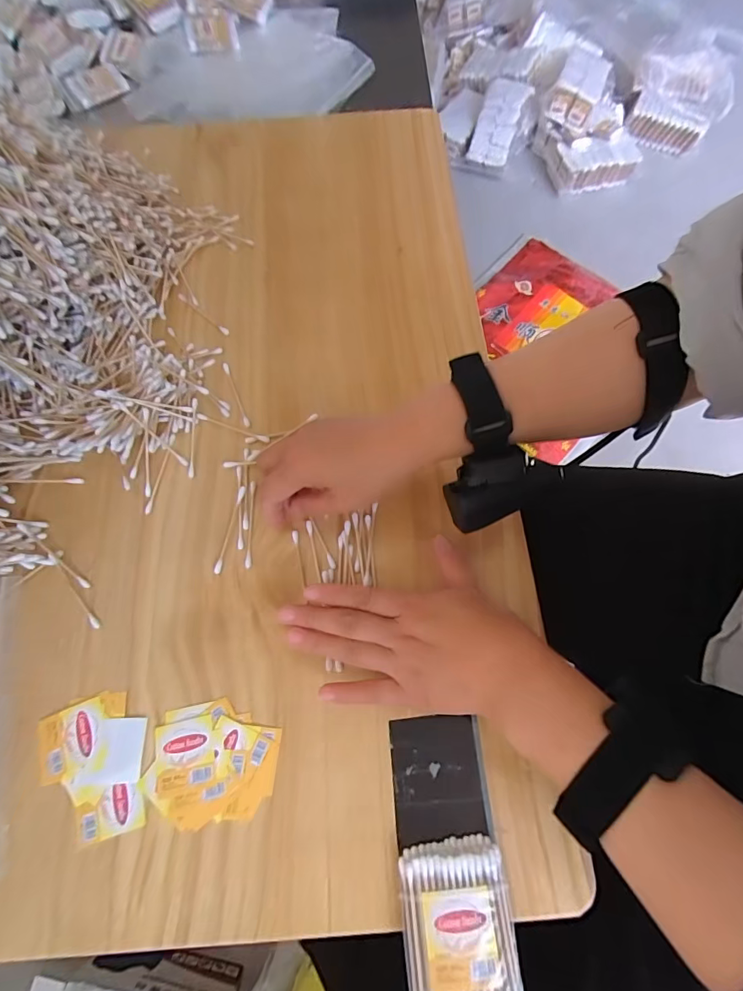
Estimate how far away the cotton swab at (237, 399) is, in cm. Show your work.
Opposite edges: (224, 360), (247, 431)
Physical span ≈ 6.6 cm
Apparent span = sqrt((247 - 224)^2 + (431 - 360)^2) = 75 px
Focal length ≈ 440 px
Distance from the camera = focal length * physical span / apparent span = 440 * 6.6 / 75 = 38.7 cm
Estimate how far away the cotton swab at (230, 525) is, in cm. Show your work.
Opposite edges: (245, 487), (215, 575)
Physical span ≈ 7.4 cm
Apparent span = sqrt((245 - 215)^2 + (575 - 487)^2) = 93 px
Distance from the camera = focal length * physical span / apparent span = 440 * 7.4 / 93 = 35.0 cm
